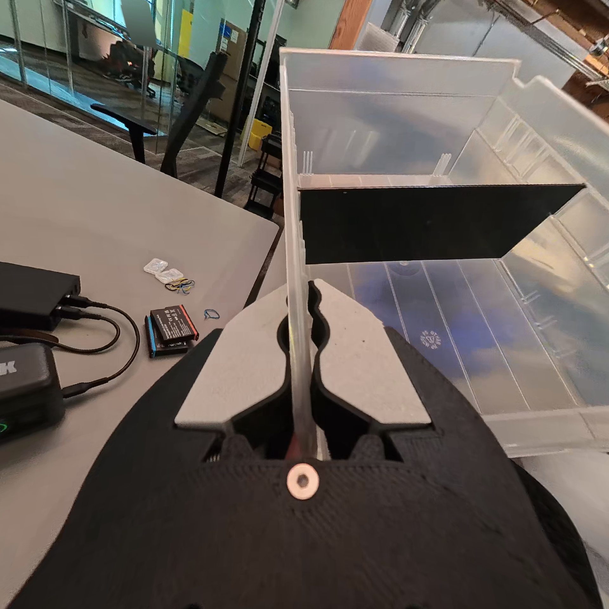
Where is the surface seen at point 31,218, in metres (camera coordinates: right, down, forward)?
(-0.399, -0.126, 0.374)

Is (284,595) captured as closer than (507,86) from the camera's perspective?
Yes

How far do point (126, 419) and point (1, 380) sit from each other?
7.52 inches

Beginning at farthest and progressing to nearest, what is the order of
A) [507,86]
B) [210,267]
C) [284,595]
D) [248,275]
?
[248,275]
[210,267]
[507,86]
[284,595]

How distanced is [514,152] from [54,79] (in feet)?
17.216

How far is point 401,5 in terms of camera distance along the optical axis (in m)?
3.126

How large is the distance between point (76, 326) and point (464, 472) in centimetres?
36.2

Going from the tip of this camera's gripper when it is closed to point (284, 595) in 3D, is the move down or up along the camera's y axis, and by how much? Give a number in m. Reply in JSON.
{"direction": "down", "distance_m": 0.053}

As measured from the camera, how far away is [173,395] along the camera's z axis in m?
0.069

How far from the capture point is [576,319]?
0.580ft

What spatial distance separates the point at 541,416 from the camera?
127mm

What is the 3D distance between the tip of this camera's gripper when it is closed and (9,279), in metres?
0.322

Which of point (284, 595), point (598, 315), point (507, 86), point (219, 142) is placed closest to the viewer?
point (284, 595)

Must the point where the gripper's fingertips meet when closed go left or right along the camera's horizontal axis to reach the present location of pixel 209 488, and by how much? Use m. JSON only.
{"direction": "left", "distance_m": 0.018}

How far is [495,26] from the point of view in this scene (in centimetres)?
329.6

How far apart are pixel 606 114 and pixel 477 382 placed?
772.0 centimetres

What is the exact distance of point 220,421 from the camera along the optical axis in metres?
0.063

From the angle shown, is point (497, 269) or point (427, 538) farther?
point (497, 269)

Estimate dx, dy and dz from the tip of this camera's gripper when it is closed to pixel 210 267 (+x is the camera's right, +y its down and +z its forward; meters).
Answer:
(-0.170, -0.055, 0.317)

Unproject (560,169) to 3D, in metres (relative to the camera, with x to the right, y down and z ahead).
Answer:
(0.190, -0.100, 0.190)

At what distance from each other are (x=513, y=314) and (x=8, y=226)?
1.954 ft

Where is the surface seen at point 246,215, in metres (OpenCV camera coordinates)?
(-0.161, -0.247, 0.711)

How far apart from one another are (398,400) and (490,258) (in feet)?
0.719

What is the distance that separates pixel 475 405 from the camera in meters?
0.174

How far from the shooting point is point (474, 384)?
182 millimetres

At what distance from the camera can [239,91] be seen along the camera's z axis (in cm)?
142.2

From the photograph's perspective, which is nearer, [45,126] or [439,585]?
[439,585]
